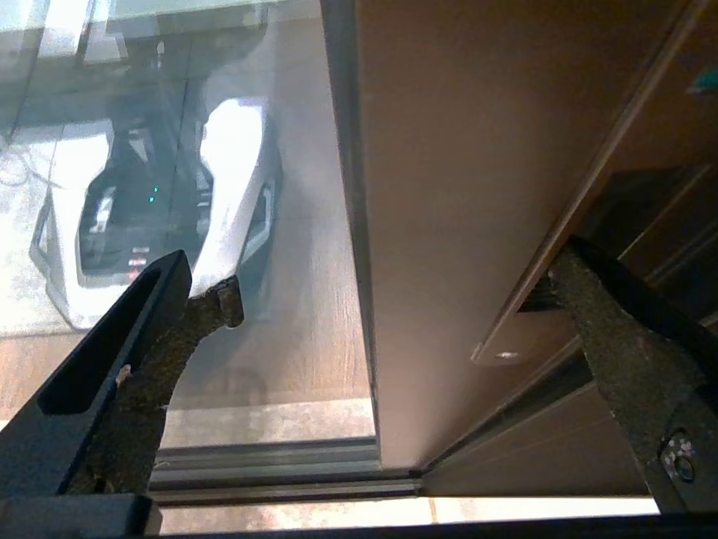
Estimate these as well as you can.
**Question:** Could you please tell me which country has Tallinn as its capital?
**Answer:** Estonia

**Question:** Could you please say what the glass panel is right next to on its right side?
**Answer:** A brown frame

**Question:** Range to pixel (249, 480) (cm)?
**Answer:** 107.2

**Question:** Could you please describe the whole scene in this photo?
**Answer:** Two dark gripper fingers reach in from the left and right edges, in front of a glass panel with a brown frame. A white and dark device shows in the glass on the left, along with a wood-look floor. A dark track runs along the bottom of the panel, with a pale, brightly lit floor below it.

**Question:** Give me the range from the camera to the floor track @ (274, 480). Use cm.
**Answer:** 107.0

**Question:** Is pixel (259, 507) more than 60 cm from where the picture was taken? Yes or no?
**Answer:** yes

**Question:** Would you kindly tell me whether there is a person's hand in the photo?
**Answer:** No, there is no person's hand in view.

